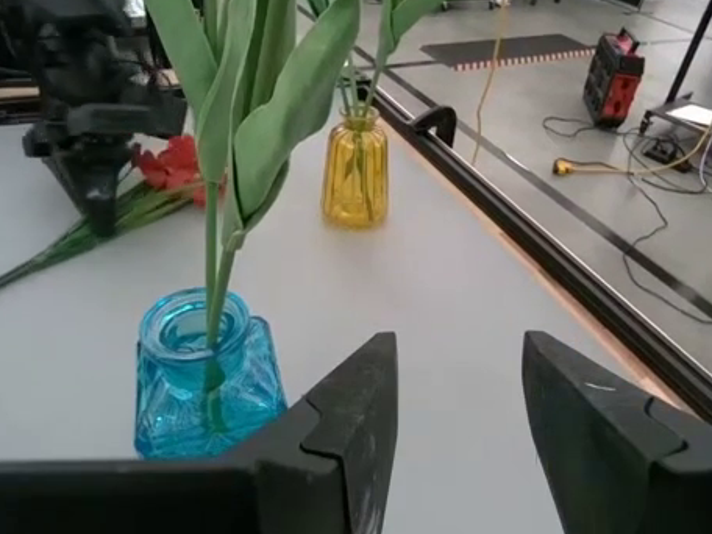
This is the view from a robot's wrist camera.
If the fingers spread to 40 mm, is the yellow vase seen at (x=355, y=183) too wide for them?
yes

Which horizontal direction does the long leaf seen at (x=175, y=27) take toward the yellow vase seen at (x=355, y=183) in this image, right or left?
right

If the yellow vase seen at (x=355, y=183) stays put, does the blue vase seen at (x=210, y=394) need a nudge closer to the camera or farther from the camera to meet it?
farther

If someone dragged the yellow vase seen at (x=355, y=183) to the long leaf, would that drag bring the object closer to the camera or farther from it?
closer

